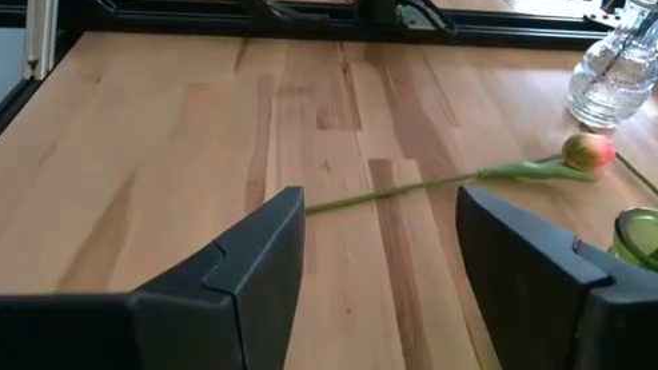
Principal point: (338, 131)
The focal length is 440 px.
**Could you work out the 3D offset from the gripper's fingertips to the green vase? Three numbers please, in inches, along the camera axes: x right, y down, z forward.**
(4.6, 0.8, 2.9)

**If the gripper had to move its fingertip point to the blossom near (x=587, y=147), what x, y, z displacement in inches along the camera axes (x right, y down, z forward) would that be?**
(8.3, -0.1, 11.3)

